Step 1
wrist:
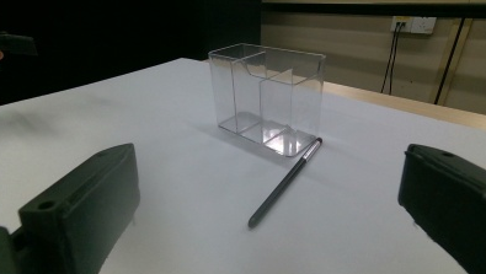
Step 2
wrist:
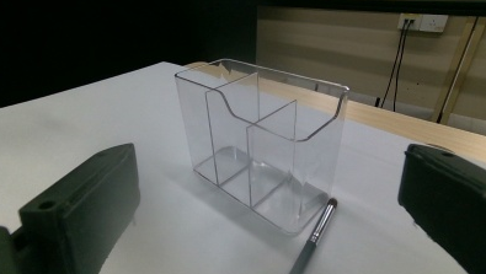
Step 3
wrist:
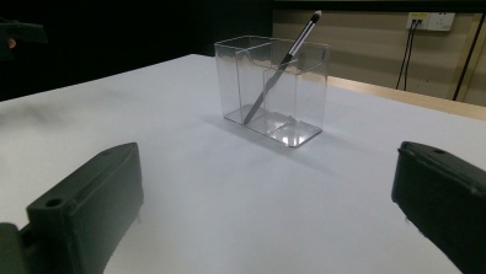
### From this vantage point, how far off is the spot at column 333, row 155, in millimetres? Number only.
276

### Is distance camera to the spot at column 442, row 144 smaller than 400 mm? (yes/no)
Yes

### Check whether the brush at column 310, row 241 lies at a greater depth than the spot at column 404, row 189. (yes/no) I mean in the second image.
Yes

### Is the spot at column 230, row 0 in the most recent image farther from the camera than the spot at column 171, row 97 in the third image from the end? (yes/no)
Yes

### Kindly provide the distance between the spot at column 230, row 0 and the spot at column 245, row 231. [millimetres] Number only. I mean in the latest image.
1342

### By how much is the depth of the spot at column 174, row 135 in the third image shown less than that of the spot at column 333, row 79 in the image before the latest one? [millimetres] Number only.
1151

